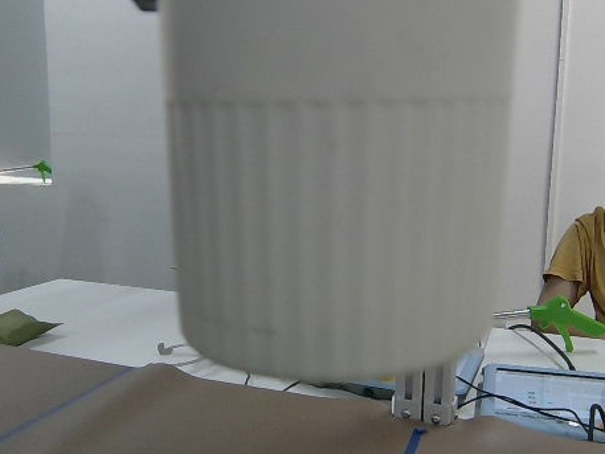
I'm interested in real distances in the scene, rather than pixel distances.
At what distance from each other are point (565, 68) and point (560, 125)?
0.718ft

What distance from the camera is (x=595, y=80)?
7.459 feet

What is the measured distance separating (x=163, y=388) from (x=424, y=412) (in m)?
0.320

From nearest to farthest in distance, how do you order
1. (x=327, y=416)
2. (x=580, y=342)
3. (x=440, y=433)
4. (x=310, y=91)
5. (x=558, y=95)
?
(x=310, y=91) → (x=440, y=433) → (x=327, y=416) → (x=580, y=342) → (x=558, y=95)

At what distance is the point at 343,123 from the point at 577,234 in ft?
5.105

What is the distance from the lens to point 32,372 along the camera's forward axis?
2.683ft

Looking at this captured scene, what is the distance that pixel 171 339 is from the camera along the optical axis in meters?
1.246

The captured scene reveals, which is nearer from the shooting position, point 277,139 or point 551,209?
point 277,139

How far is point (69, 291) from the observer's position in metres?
1.640

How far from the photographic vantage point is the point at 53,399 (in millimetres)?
739

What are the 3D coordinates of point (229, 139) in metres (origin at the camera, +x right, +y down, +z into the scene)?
(-0.026, -0.031, 0.221)

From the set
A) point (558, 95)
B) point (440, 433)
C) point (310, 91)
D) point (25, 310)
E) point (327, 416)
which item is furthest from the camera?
point (558, 95)

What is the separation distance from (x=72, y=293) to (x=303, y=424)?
112.3 cm

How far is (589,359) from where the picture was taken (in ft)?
3.699

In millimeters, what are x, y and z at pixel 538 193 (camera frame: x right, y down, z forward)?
(947, -133, 2401)

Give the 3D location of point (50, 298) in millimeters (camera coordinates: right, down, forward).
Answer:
(-618, 176, 1560)

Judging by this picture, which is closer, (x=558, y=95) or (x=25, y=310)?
(x=25, y=310)

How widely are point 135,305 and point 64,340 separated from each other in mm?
280

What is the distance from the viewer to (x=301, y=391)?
0.992m

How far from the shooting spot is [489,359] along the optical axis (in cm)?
112.7

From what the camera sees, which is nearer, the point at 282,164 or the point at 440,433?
the point at 282,164

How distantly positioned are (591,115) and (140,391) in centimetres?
211.7

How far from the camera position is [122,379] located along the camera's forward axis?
2.606 feet
